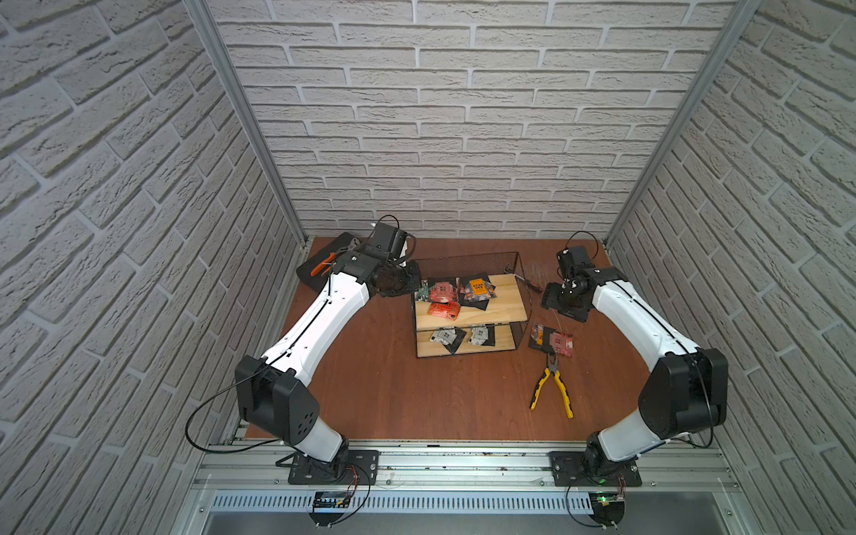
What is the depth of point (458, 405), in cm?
85.2
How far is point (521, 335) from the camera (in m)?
0.88
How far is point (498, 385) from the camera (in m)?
0.89
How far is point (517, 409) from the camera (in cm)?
84.5
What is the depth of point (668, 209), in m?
0.96
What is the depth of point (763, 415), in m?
0.68
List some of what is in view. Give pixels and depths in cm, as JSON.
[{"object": "yellow black pliers", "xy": [552, 359], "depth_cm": 92.3}]
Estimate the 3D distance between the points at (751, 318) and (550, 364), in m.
0.45
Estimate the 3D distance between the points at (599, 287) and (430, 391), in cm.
51.4
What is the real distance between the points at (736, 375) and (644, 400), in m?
0.44
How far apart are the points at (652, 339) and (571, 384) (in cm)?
44.4
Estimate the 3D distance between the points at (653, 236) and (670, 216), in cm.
8.9
